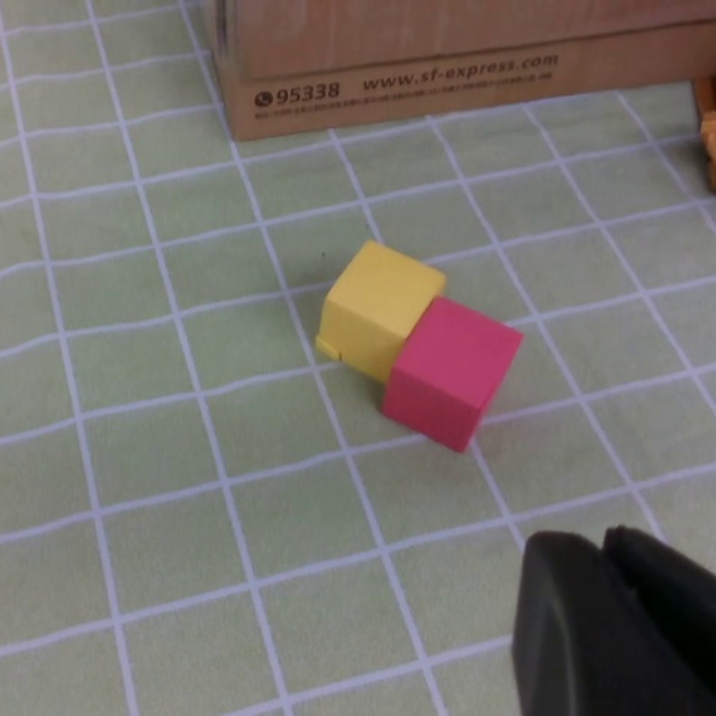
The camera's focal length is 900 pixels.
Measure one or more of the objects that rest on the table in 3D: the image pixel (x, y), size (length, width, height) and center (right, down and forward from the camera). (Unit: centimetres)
red cube: [454, 363], [4.0, 3.6, 3.6], [3.4, 0.9, 35.3] cm
yellow cube: [369, 313], [3.8, 3.4, 3.6], [0.8, -1.6, 36.6] cm

